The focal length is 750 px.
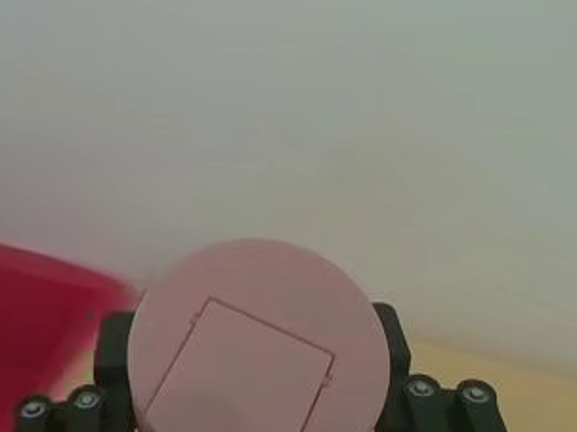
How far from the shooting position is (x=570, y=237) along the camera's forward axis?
305 mm

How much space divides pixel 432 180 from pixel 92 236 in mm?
158

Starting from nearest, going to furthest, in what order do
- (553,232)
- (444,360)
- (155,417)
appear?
(155,417) < (553,232) < (444,360)

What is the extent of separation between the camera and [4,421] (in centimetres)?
35.1

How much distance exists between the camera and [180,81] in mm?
299

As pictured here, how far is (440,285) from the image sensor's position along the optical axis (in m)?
0.330

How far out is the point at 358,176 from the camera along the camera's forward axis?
1.007 feet

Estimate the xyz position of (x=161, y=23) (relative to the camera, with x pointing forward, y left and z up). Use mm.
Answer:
(288, 50, 75)

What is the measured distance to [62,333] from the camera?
35.9cm

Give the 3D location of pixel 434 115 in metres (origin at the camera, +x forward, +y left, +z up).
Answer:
(0.288, -0.054, 0.038)

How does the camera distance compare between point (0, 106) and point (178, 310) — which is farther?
point (0, 106)

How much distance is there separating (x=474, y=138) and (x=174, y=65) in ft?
0.392

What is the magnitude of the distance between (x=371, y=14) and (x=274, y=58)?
40 mm

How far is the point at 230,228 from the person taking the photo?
1.086ft

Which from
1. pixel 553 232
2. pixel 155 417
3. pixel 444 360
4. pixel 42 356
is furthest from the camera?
pixel 42 356

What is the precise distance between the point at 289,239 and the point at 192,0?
11.0 cm

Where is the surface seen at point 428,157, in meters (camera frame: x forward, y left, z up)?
(0.298, -0.054, 0.023)

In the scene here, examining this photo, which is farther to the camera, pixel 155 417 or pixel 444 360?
pixel 444 360

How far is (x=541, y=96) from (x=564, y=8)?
0.106ft

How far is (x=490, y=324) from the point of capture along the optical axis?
336 millimetres

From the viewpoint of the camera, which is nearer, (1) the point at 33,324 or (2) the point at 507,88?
(2) the point at 507,88

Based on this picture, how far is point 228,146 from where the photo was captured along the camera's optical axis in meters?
0.310

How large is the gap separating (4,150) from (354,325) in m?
0.236
